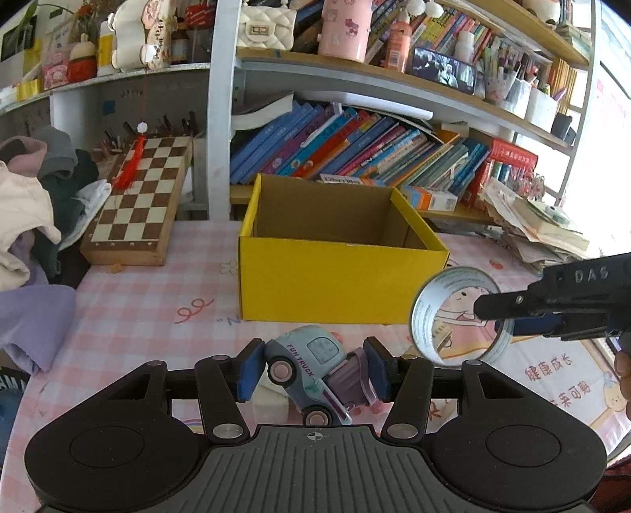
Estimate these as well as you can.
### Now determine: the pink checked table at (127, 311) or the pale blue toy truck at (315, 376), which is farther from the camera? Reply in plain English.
Of the pink checked table at (127, 311) and the pale blue toy truck at (315, 376), the camera is farther from the pink checked table.

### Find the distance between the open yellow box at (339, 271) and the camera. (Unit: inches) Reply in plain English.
In this image, the depth of the open yellow box at (339, 271) is roughly 12.6 inches.

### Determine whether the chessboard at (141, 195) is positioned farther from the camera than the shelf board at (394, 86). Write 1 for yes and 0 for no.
0

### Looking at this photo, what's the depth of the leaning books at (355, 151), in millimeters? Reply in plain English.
Along the camera's viewing axis, the leaning books at (355, 151) is 618 millimeters out.

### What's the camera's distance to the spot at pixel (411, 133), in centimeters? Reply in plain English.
The camera sees the spot at pixel (411, 133) at a depth of 60.5 centimeters.

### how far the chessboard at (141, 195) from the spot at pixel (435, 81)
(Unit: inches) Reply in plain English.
The direct distance between the chessboard at (141, 195) and the spot at pixel (435, 81) works out to 23.3 inches.

